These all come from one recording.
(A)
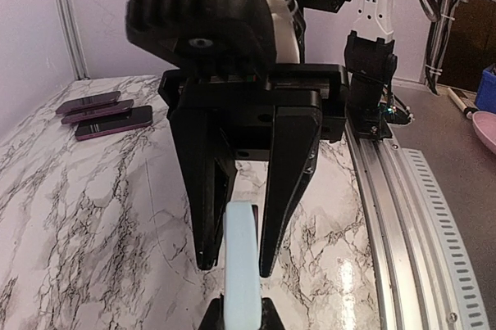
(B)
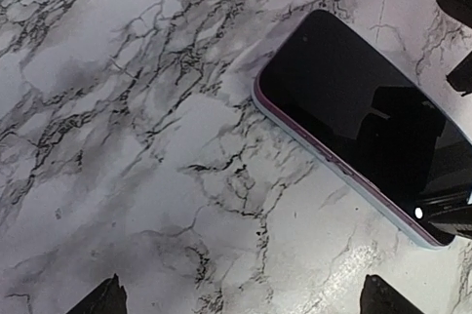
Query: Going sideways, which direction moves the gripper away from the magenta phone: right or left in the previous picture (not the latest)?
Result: Right.
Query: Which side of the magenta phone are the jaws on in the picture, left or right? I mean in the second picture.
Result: Left.
